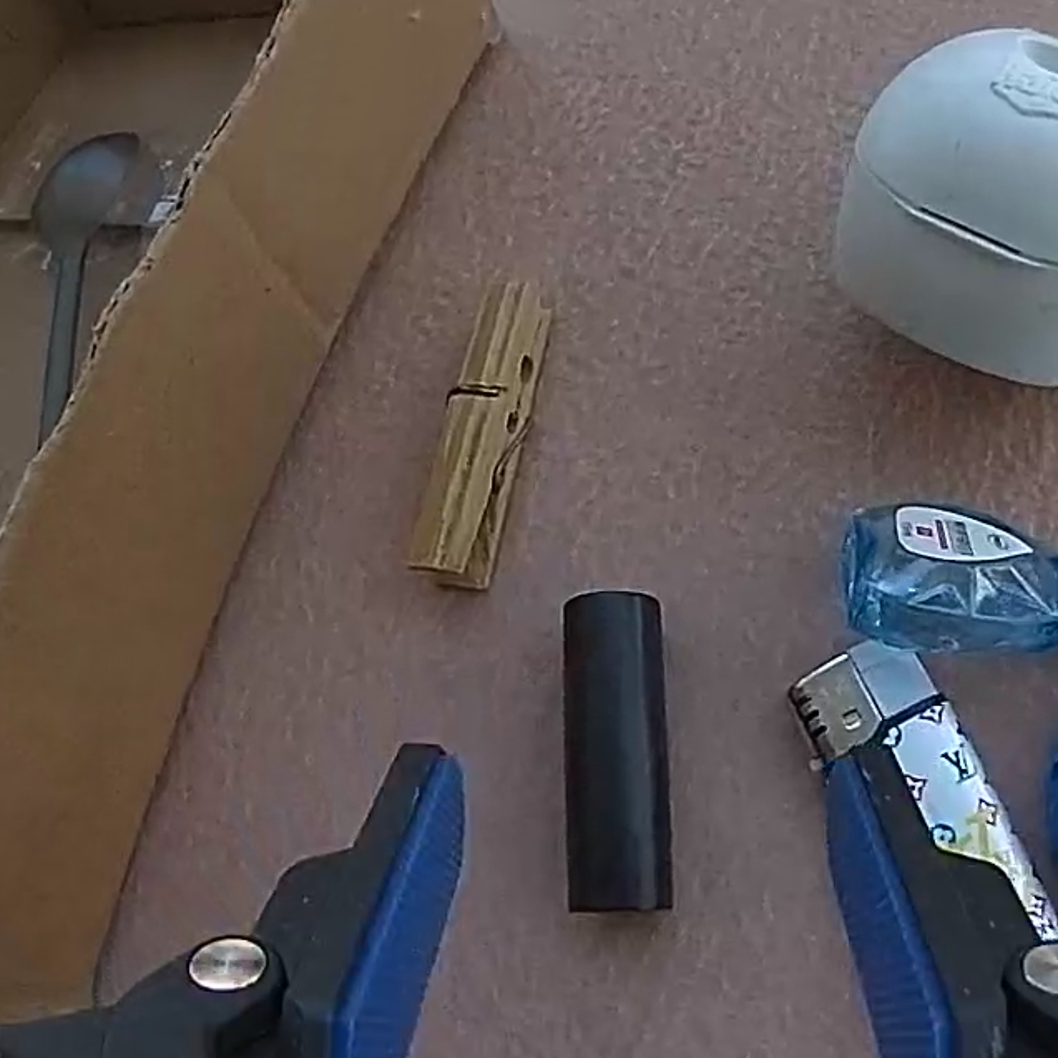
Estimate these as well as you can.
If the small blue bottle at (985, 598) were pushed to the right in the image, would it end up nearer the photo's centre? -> No
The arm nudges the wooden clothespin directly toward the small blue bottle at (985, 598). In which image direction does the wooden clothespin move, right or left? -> Right
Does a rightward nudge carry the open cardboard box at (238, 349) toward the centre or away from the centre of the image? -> Toward the centre
